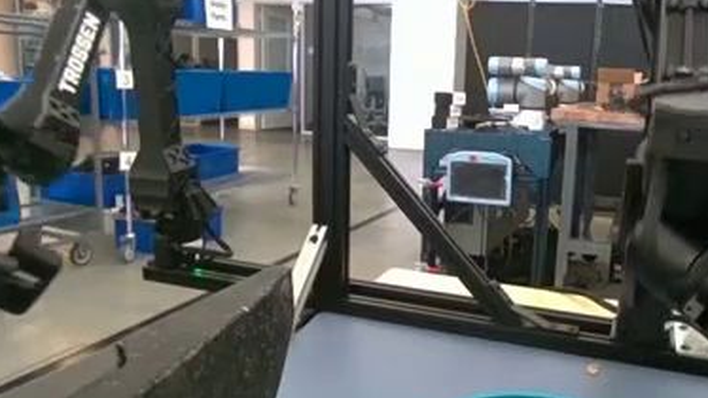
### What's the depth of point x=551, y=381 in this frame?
It's roughly 22 in from the lens.

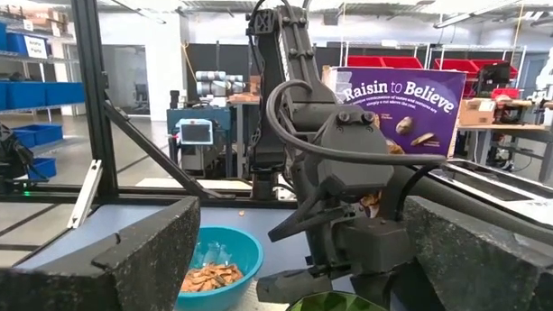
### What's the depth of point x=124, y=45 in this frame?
It's roughly 181 in from the lens.

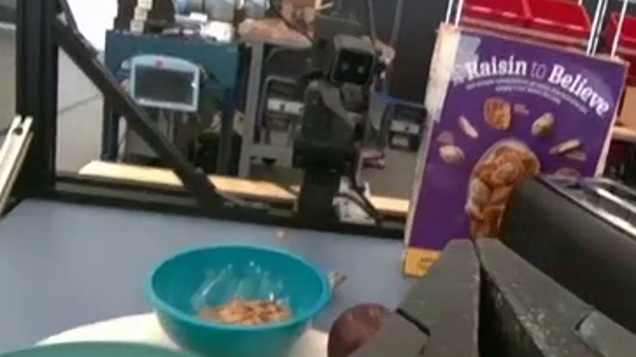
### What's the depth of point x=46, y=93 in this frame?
It's roughly 30 in from the lens.

